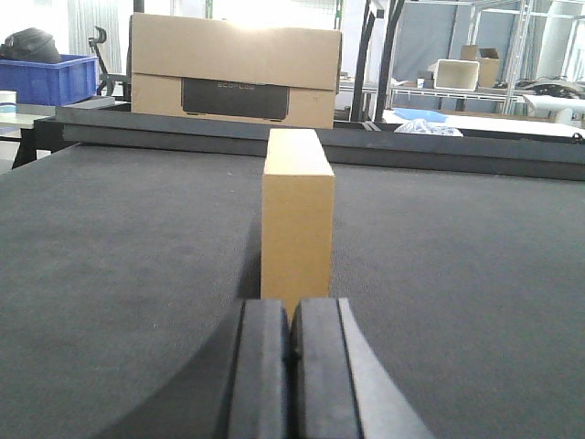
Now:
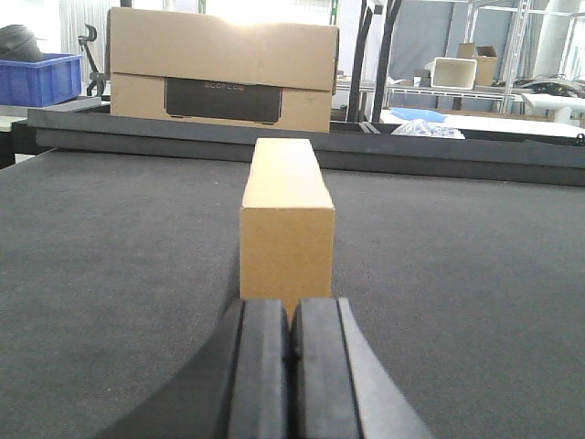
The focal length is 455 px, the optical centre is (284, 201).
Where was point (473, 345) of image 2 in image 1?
[462, 318]
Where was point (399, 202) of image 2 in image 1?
[399, 195]
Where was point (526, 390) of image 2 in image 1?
[509, 356]
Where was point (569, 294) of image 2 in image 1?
[555, 277]
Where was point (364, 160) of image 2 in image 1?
[365, 156]
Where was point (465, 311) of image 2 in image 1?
[457, 290]
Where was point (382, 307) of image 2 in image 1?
[379, 286]
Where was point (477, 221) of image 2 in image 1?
[473, 213]
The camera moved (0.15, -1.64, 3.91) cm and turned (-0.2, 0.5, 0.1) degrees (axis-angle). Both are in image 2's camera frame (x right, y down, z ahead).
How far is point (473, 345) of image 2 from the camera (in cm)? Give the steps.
In image 1: (462, 318)
Lens distortion: small
With the camera's turn undone = (462, 318) rotated by (0.2, -0.5, -0.1) degrees = (457, 316)
Disparity in y = 316 - 345 = -29 px
Pixels from centre = 316 - 201 = 115 px
Depth = (focal length * move down - pixels from centre * move ahead) / disparity = (455 * (-1.64) - 115 * 3.91) / (-29) = (-746.2 - 449.65) / (-29) = -1195.85 / (-29) = 41.2 cm
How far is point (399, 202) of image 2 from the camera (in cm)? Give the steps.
In image 1: (399, 195)
Lens distortion: small
With the camera's turn undone = (399, 195) rotated by (0.2, -0.5, -0.1) degrees = (395, 193)
Disparity in y = 193 - 202 = -9 px, too small to triangulate
Estimated depth: about 81.1 cm
